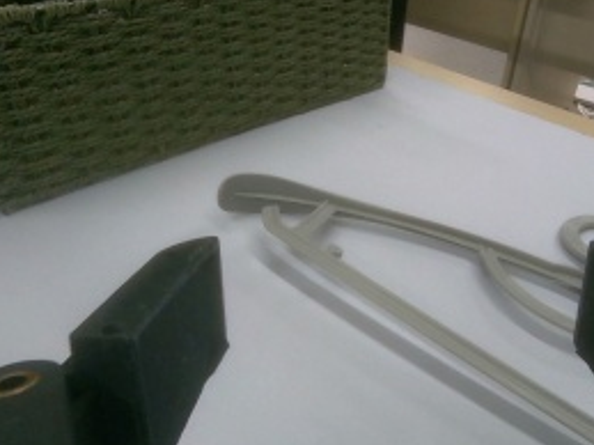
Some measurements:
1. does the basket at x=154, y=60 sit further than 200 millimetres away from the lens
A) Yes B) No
A
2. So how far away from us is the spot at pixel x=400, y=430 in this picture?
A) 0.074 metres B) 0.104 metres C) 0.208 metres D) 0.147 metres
C
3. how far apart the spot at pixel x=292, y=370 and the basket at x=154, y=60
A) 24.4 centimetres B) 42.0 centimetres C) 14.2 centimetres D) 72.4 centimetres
A
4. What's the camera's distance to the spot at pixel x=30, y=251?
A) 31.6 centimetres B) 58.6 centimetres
A
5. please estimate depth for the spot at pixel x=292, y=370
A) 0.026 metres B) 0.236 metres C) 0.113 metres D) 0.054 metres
B
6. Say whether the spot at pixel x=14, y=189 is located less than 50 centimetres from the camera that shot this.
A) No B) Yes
B
